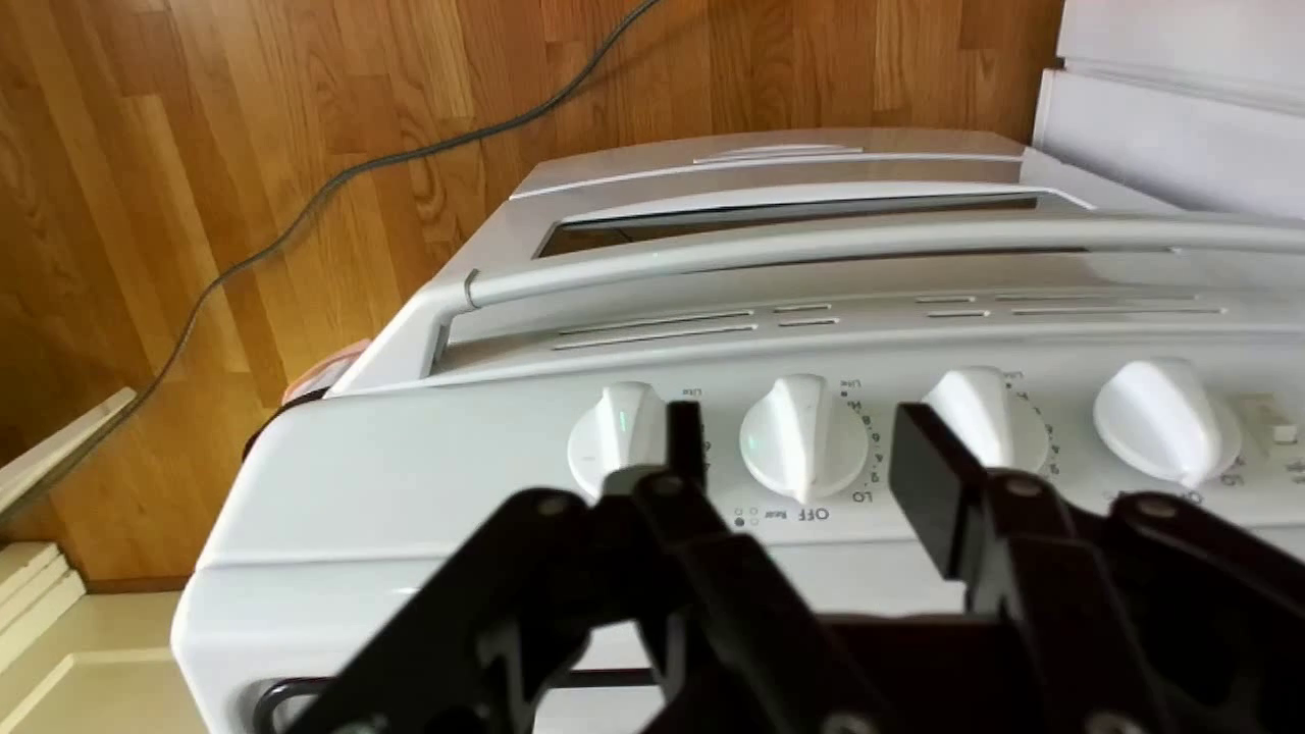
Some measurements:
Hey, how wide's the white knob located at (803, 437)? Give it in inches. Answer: 1.8
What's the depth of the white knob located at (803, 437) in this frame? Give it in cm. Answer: 28.7
